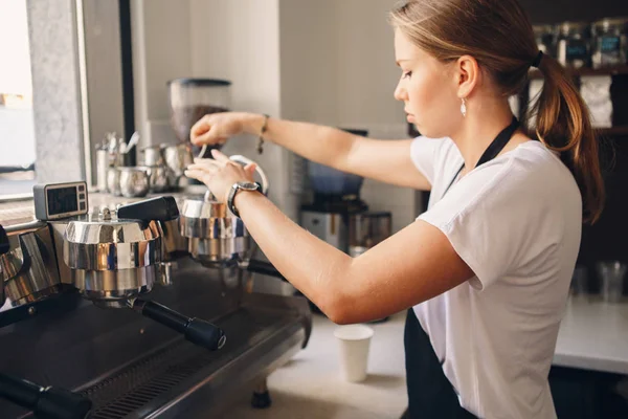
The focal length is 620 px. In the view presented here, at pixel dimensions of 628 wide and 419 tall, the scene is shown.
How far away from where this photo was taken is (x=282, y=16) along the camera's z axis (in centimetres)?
187

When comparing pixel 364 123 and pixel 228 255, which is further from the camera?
pixel 364 123

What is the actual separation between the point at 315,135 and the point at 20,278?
0.76 m

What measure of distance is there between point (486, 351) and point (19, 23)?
1.32 metres

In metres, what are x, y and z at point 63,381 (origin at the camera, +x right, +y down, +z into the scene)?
(-0.39, 0.27, 0.96)

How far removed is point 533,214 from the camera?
843 millimetres

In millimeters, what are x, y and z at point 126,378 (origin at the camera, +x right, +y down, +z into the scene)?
(-313, 281, 1027)

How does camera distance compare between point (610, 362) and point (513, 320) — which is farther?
point (610, 362)

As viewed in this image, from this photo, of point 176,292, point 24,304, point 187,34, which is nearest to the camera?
point 24,304

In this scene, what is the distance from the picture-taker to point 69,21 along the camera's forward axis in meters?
1.56

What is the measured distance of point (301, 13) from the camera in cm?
198

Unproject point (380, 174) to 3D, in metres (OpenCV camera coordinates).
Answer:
(0.15, -0.08, 1.41)

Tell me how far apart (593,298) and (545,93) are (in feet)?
4.25

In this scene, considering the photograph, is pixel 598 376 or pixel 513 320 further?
pixel 598 376

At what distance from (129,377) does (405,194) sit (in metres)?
1.39

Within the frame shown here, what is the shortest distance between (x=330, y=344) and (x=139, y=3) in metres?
1.07

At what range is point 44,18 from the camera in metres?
1.56

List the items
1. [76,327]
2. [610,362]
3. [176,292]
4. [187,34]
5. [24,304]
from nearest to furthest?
[24,304]
[76,327]
[176,292]
[610,362]
[187,34]

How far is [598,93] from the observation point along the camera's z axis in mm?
2043

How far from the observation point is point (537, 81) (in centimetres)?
210

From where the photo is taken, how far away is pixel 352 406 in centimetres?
122

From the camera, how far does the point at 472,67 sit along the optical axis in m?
0.92

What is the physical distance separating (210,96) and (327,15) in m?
0.67
